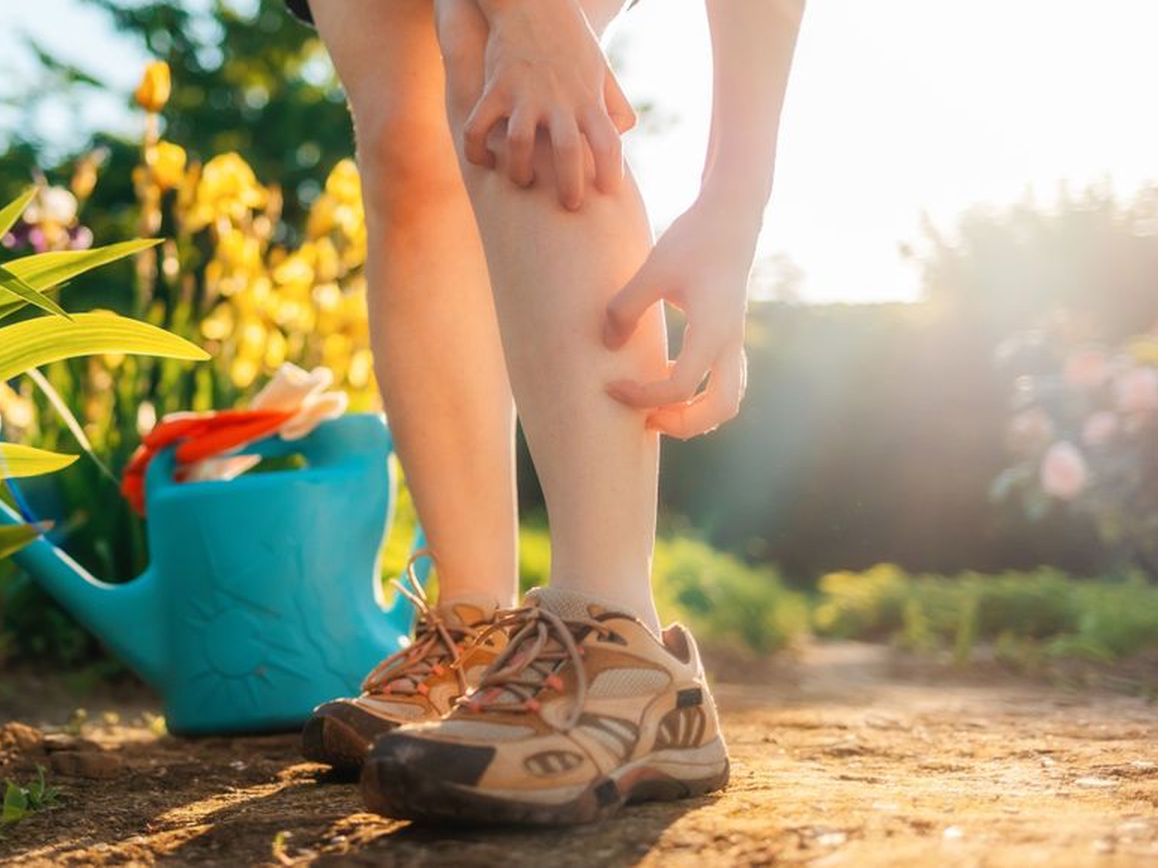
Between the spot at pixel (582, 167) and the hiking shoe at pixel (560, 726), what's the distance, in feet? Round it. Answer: 1
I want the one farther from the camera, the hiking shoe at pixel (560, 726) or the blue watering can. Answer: blue watering can
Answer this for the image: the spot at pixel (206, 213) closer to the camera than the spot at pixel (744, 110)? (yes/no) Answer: No.
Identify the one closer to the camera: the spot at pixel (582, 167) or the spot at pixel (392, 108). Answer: spot at pixel (582, 167)
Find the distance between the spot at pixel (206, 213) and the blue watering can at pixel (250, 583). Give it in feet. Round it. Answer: 3
